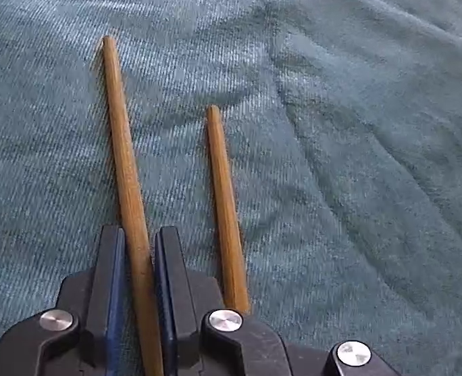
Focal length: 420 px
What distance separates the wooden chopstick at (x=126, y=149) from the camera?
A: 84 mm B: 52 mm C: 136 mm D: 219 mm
C: 136 mm

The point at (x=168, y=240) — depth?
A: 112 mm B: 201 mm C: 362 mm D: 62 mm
A: 112 mm

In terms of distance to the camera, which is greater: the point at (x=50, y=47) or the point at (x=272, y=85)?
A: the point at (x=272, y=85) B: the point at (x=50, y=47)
A: the point at (x=272, y=85)

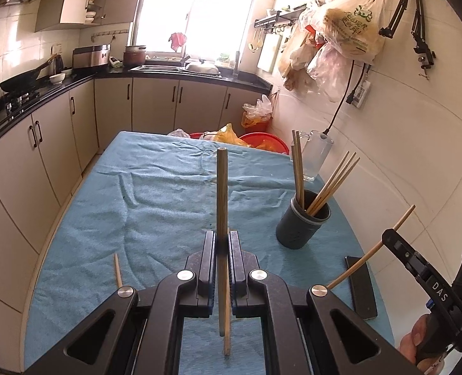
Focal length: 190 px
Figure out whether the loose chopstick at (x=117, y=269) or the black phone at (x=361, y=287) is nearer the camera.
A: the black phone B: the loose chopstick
B: the loose chopstick

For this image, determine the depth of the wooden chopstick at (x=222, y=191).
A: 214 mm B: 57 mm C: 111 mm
C: 111 mm

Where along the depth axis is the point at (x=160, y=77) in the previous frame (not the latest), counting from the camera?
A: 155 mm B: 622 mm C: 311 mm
A: 155 mm

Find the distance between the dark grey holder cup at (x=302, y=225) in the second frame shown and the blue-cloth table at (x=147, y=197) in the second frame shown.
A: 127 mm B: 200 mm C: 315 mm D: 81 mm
C: 315 mm

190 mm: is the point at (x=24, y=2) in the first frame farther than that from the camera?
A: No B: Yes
A: No

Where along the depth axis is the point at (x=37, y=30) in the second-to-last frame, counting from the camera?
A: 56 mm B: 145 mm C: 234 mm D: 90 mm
B: 145 mm

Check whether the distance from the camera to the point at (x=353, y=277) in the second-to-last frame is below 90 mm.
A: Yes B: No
B: No

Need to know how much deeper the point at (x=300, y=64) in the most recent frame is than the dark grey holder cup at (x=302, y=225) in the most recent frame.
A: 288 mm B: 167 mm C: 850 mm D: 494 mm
D: 494 mm

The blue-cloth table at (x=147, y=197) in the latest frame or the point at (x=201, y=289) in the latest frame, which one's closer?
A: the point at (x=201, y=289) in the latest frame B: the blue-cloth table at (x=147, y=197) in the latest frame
A: the point at (x=201, y=289) in the latest frame

